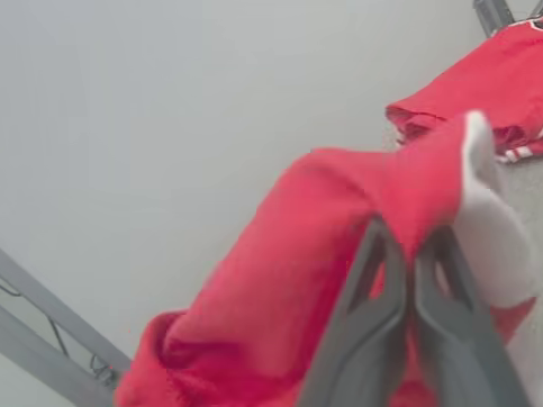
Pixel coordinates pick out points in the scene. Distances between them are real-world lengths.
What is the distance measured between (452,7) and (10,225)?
0.860m

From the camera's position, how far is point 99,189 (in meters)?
0.692

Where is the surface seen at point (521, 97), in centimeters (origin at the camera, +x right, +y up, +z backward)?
(18.0, 7.8, -37.6)

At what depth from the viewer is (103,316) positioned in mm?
699

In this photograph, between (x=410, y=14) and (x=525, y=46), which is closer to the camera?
(x=525, y=46)

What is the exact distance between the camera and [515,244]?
3.84 inches

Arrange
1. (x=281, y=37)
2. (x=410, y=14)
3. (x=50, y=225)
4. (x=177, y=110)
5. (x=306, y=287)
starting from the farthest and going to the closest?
(x=410, y=14)
(x=281, y=37)
(x=177, y=110)
(x=50, y=225)
(x=306, y=287)

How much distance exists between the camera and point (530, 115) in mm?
350

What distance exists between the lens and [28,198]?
0.654 metres

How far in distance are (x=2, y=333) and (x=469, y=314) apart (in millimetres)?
641

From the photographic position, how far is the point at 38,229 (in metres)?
0.659

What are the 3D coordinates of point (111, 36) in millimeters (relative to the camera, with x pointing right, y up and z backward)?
(-178, 193, -696)

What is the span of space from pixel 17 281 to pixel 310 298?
0.587 m

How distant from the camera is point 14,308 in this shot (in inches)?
25.51

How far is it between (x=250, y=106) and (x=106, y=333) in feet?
1.110

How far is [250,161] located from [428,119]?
0.416 m

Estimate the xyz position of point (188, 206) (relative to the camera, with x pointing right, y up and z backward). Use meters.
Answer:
(-0.101, -0.003, -0.755)

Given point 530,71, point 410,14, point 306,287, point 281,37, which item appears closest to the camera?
point 306,287

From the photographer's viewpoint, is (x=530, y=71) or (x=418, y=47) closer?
(x=530, y=71)

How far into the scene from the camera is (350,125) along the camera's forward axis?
35.93 inches

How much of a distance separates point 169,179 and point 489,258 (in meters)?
0.664

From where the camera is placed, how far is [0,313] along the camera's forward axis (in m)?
0.638

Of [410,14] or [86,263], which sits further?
[410,14]
